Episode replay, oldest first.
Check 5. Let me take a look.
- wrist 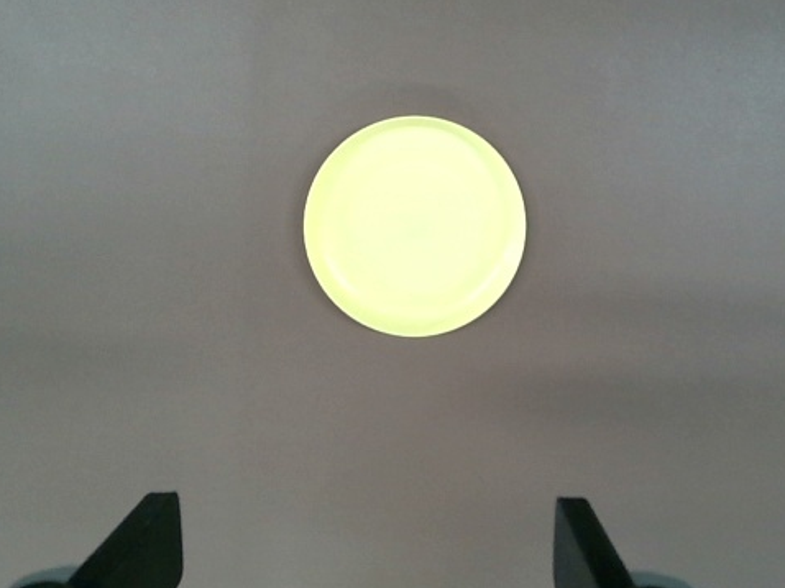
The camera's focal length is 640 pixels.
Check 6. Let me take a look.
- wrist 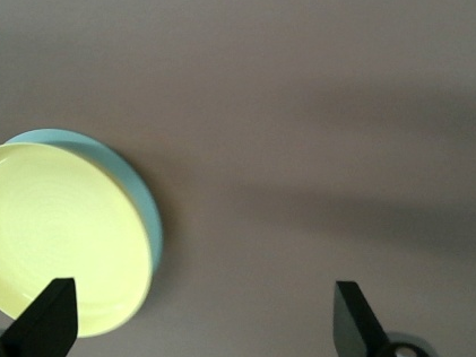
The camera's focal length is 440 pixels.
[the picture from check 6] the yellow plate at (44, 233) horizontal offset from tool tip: 0.153 m to the left.
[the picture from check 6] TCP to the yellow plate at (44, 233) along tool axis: 0.203 m.
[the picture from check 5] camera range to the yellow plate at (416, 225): 0.543 m.
